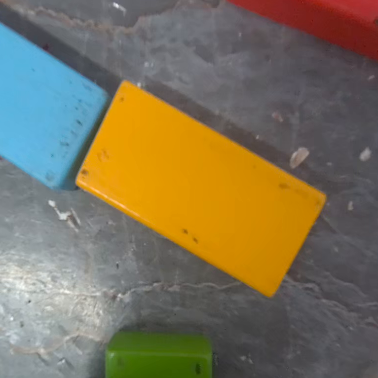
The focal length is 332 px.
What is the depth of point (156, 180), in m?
0.088
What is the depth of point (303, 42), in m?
0.097
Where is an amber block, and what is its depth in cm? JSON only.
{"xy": [199, 186], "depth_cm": 8.7}
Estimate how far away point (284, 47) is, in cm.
9.8
